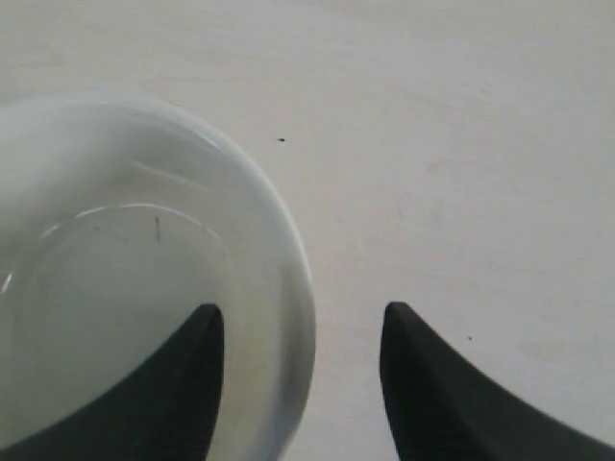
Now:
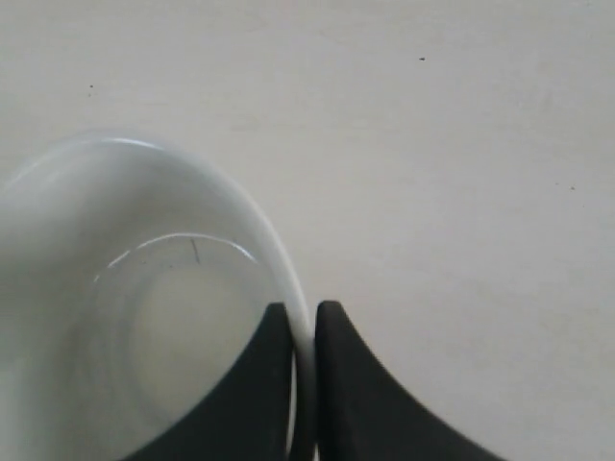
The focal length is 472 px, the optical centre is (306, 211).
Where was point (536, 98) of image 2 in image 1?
[429, 211]
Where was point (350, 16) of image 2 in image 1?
[179, 64]
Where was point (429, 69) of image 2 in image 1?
[289, 155]
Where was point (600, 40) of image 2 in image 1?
[506, 140]
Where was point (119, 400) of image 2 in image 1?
out of view
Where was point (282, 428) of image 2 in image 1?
on the gripper
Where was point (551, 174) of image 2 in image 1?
[447, 320]
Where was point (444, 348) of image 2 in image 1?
out of view
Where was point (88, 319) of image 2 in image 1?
out of view
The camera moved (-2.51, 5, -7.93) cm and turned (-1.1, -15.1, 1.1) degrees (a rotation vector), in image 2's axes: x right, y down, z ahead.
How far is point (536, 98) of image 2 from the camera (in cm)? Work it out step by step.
In image 1: (429, 211)
Lens distortion: small
Corrected for the turn = (429, 211) rotated by (1.1, 15.1, -1.1) degrees = (575, 197)
Parallax in y = 197 − 98 = 99 px
Pixels from centre = 197 − 211 = -14 px
Depth = (focal length × move down − pixels from centre × move ahead) ÷ parallax = (472 × 5 − (-14) × (-7.93)) ÷ 99 = (2360 − 111.02) ÷ 99 = 2248.98 ÷ 99 = 22.7 cm
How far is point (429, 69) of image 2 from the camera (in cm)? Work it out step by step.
In image 1: (289, 155)
Lens distortion: small
Corrected for the turn = (289, 155) rotated by (1.1, 15.1, -1.1) degrees = (414, 143)
Parallax in y = 143 − 69 = 74 px
Pixels from centre = 143 − 211 = -68 px
Depth = (focal length × move down − pixels from centre × move ahead) ÷ parallax = (472 × 5 − (-68) × (-7.93)) ÷ 74 = (2360 − 539.24) ÷ 74 = 1820.76 ÷ 74 = 24.6 cm
